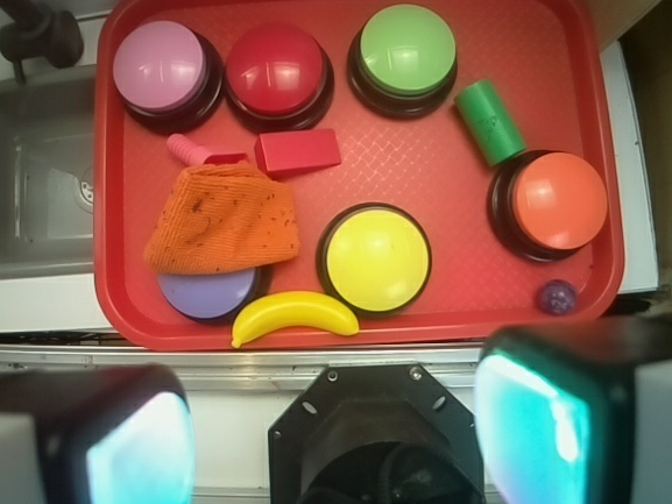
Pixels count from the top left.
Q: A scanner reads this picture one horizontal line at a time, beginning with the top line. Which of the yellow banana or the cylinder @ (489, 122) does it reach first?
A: the cylinder
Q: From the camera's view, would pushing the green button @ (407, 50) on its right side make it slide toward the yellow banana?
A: yes
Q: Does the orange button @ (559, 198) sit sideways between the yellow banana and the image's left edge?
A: no
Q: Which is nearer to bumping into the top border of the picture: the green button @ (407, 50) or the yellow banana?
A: the green button
